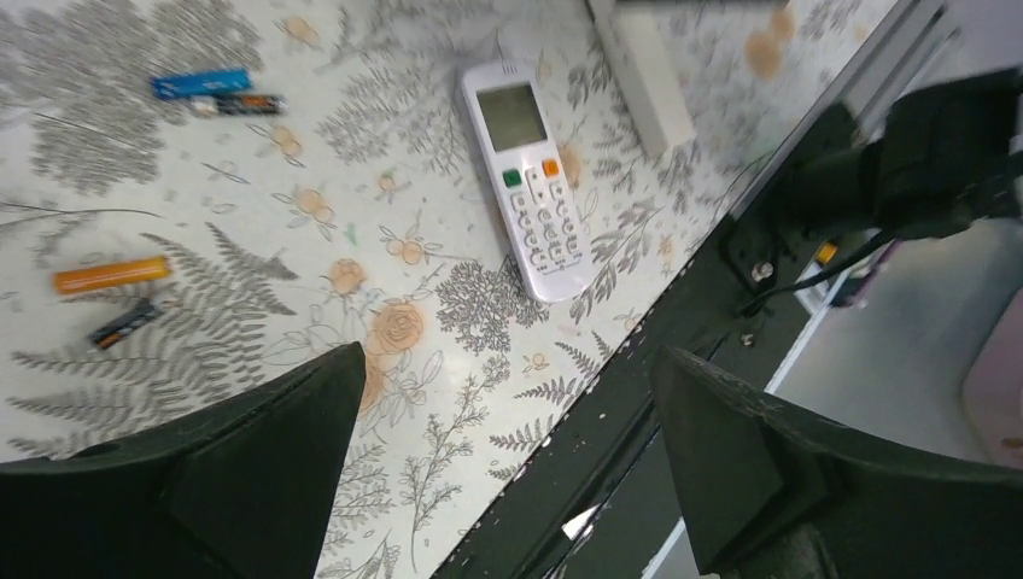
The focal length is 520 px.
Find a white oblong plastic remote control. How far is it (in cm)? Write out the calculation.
Location: (498, 87)
Endpoints: (491, 63), (568, 298)
Size in pixels = √((568 − 491)² + (298 − 63)²) = 247 px
Real size ≈ 14.5 cm
Depth = focal length × real size / size in pixels = 520 × 14.5 / 247 = 30.5 cm
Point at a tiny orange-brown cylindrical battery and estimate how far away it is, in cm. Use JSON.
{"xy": [129, 272], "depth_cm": 23.6}
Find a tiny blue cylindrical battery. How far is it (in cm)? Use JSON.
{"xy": [215, 81], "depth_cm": 25.2}
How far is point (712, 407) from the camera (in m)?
0.11
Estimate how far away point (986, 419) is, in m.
0.50
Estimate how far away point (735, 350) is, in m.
0.39
